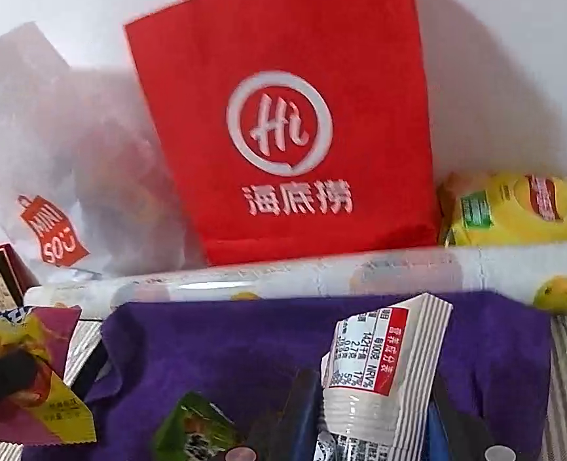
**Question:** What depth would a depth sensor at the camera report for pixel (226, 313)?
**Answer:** Depth: 330 millimeters.

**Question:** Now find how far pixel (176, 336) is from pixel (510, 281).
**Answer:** Looks like 283 millimeters.

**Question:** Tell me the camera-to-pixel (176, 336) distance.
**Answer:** Close to 347 millimeters.

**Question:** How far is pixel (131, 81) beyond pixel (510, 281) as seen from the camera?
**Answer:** Roughly 178 millimeters farther from the camera.

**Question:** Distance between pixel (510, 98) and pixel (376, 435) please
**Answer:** roughly 362 millimeters

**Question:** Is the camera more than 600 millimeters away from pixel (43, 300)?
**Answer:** Nope.

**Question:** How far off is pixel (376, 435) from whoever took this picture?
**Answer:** Looks like 89 millimeters.

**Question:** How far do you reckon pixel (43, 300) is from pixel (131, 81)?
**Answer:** Around 279 millimeters, point to point.

